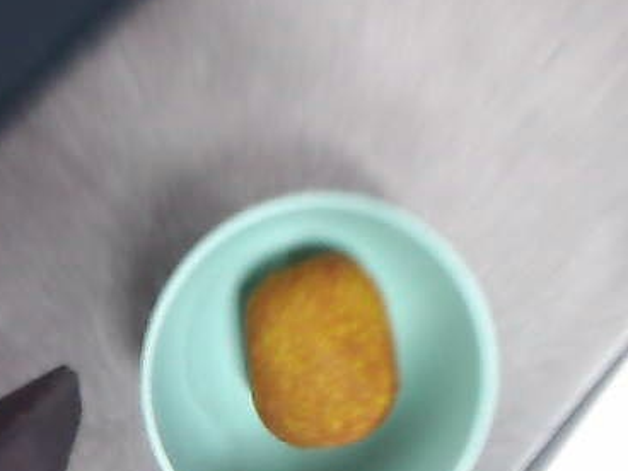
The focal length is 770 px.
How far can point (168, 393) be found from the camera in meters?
0.283

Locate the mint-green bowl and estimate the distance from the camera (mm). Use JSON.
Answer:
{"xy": [195, 442], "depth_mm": 291}

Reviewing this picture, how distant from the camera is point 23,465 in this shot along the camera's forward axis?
109 millimetres

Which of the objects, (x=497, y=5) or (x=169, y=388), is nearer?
(x=169, y=388)

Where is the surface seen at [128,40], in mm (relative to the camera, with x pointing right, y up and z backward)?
(-79, 84, -334)

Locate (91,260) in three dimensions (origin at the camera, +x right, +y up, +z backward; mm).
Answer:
(-91, -10, -326)

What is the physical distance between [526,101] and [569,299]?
91mm

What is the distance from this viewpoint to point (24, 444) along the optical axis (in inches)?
4.31

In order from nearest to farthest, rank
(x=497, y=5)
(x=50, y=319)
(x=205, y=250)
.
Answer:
(x=205, y=250) < (x=50, y=319) < (x=497, y=5)

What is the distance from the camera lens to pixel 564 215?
13.38 inches

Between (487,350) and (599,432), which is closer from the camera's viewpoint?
(487,350)

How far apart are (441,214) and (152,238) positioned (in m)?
0.123

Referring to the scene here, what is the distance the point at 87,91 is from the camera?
13.04 inches

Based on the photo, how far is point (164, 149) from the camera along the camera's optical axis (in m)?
0.332

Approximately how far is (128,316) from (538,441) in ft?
0.590

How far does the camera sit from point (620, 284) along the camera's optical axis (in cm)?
33.9

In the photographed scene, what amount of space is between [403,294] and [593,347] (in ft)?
0.307

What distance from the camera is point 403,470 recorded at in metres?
0.289

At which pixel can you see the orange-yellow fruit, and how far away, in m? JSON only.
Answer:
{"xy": [321, 350], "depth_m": 0.285}
